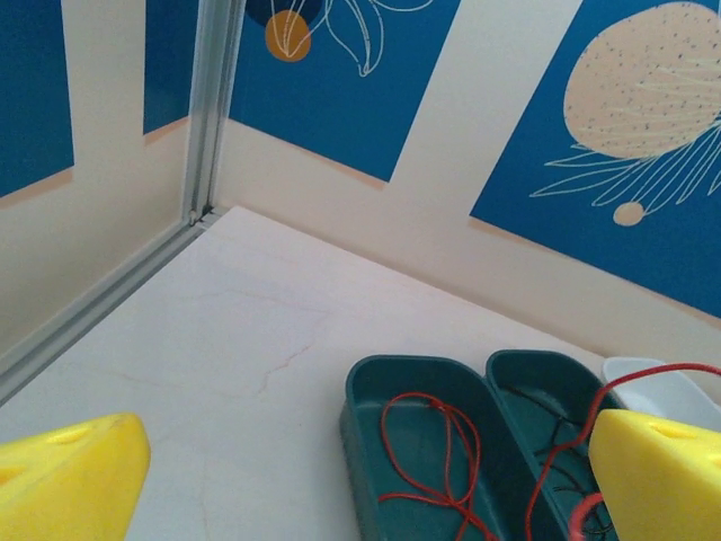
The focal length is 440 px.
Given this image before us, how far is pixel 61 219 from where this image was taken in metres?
0.44

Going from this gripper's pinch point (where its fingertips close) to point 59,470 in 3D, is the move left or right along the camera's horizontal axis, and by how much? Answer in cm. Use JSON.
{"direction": "left", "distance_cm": 4.9}

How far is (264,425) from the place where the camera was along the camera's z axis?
1.372 ft

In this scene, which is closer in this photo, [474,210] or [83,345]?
[83,345]

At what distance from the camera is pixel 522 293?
0.68 m

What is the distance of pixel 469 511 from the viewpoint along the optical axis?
40.6 cm

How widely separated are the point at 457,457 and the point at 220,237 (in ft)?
1.37

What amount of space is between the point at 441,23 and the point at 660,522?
55.7 cm

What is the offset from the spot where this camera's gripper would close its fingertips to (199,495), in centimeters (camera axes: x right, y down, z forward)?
(-13.1, 14.6, 25.8)

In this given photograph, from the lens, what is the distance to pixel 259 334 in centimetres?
50.5

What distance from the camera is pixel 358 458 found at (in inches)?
14.01

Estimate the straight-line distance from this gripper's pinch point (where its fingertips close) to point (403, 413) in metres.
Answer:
0.40

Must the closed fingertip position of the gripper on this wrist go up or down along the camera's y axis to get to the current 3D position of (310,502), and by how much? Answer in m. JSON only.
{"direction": "down", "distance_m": 0.163}

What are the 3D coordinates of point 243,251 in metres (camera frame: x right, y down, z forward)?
(-0.162, -0.025, 0.612)

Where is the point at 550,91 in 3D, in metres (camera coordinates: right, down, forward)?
(0.228, -0.214, 0.530)

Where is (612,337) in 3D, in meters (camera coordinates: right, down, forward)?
(0.391, 0.105, 0.685)

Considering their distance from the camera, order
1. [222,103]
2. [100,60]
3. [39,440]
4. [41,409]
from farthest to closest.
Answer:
[222,103] → [100,60] → [41,409] → [39,440]

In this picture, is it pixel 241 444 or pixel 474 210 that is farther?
pixel 474 210

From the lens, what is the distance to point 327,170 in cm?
64.5

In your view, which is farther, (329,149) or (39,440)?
(329,149)

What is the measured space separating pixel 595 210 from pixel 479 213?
0.15 meters

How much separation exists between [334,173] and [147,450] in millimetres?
577

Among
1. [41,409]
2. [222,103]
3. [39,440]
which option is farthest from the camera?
[222,103]

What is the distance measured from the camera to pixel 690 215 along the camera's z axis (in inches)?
22.37

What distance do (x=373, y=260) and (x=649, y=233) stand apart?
388 millimetres

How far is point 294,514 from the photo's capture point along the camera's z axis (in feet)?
1.19

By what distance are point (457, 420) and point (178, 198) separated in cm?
50.0
